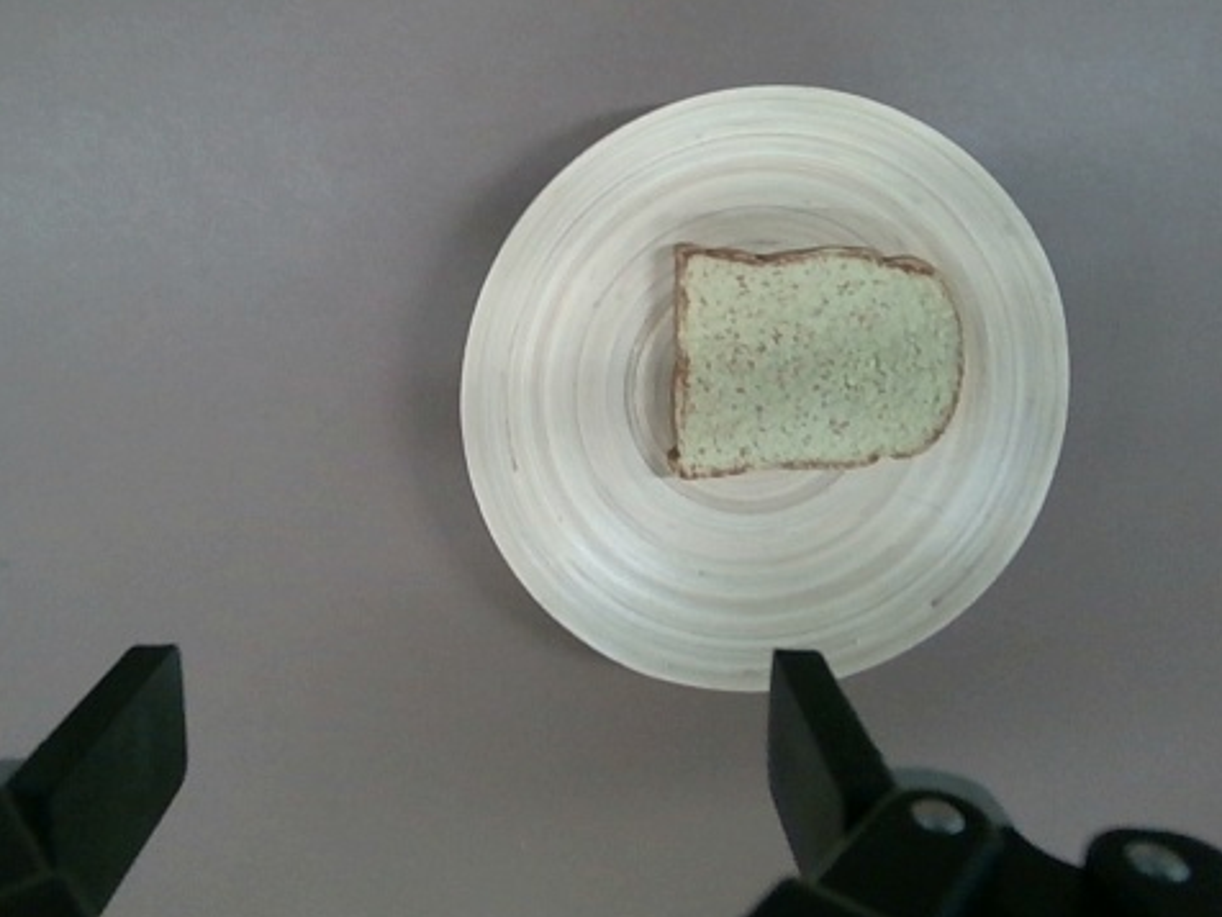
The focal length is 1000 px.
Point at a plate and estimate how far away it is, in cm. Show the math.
Position in the image: (681, 576)
Opposite edges: (463, 389), (1066, 389)
Apparent size = 1066 - 463 = 603 px
Physical size ≈ 30.2 cm
Distance from the camera = focal length · physical size / apparent size = 1000 · 30.2 / 603 = 50.1 cm
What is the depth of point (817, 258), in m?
0.49
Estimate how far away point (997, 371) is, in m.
0.50
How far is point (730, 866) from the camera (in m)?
0.57
